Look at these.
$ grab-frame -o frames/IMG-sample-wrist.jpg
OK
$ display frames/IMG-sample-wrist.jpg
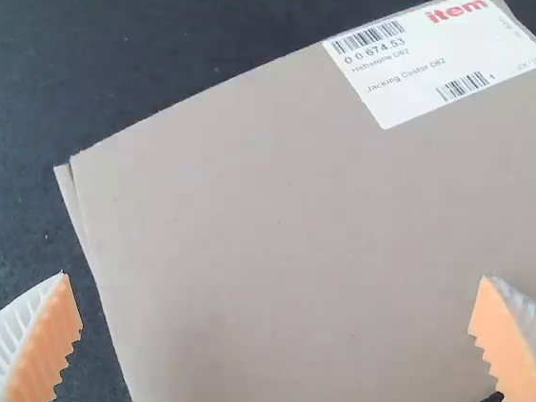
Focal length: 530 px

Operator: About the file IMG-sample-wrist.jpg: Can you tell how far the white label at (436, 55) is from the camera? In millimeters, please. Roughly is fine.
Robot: roughly 170 mm
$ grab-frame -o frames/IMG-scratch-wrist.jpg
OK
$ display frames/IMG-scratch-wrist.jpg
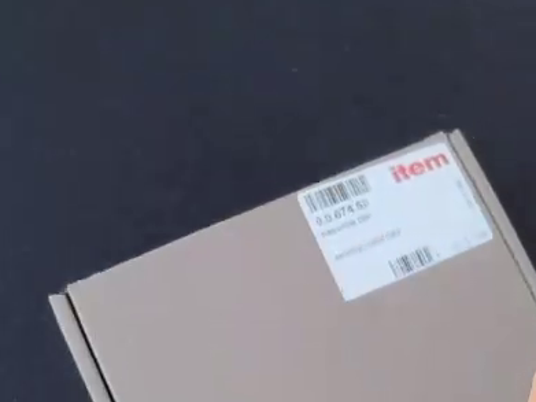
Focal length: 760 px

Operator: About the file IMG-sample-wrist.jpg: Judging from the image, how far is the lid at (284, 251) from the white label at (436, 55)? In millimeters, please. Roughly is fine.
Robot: roughly 87 mm
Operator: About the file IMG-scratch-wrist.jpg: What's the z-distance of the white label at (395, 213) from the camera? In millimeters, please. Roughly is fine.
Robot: roughly 283 mm
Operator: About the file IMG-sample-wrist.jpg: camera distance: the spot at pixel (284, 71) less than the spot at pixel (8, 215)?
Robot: yes
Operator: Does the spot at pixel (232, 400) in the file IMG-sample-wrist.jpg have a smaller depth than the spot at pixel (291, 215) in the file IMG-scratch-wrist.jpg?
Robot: yes
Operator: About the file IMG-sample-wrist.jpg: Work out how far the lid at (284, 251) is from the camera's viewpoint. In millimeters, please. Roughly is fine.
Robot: roughly 154 mm
